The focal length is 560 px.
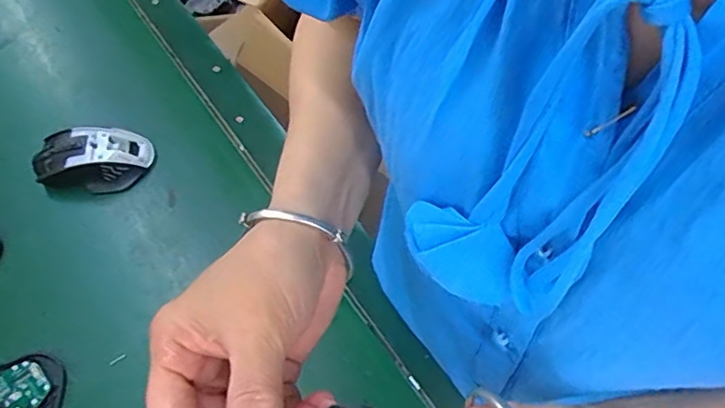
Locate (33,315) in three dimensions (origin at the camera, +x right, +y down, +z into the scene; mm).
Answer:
(-301, 102, 508)

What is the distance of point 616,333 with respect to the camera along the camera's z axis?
205mm

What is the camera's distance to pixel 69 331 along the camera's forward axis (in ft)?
1.63

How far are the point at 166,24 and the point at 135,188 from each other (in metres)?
0.33

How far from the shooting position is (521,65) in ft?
0.59

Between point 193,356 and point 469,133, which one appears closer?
point 469,133

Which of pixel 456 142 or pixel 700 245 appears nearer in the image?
pixel 700 245

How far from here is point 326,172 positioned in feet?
0.93

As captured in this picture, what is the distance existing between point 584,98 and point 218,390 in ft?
0.63

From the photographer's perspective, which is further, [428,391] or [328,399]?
[428,391]

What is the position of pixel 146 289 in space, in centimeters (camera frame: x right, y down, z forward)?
(-20.1, 8.0, 51.7)

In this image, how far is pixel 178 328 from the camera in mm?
230

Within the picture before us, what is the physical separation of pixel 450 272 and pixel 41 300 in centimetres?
44.7

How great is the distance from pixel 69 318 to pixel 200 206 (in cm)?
16.0

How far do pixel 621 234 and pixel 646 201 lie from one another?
14 millimetres

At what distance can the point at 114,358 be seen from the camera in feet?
1.59

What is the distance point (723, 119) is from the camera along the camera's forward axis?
0.504 feet

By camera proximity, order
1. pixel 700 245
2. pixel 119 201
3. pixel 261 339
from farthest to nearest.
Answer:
1. pixel 119 201
2. pixel 261 339
3. pixel 700 245

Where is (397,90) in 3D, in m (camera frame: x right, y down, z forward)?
(0.014, -0.045, 0.219)

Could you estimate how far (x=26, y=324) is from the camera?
500 mm

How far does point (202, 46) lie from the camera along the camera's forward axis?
865mm

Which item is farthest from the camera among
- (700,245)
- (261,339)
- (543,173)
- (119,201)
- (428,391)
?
(119,201)
